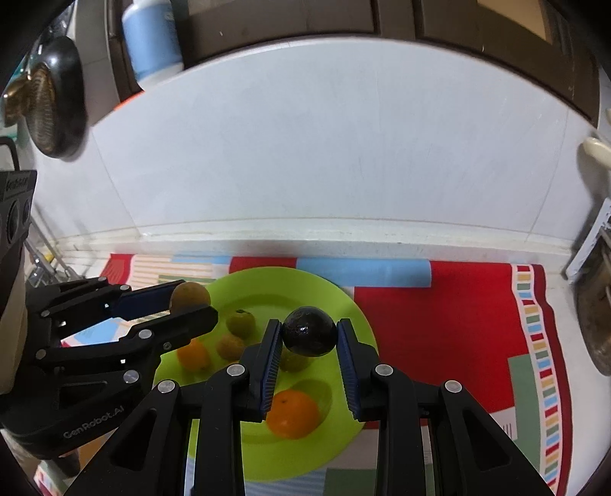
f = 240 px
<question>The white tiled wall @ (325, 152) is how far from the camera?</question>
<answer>197 millimeters</answer>
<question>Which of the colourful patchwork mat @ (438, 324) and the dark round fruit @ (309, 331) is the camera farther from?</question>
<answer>the colourful patchwork mat</answer>
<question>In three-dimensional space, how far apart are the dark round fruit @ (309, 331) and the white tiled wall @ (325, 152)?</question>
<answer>163 millimeters</answer>
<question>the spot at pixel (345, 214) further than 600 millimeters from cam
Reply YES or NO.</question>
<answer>NO</answer>
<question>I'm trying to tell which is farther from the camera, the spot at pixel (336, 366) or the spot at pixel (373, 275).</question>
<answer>the spot at pixel (373, 275)</answer>
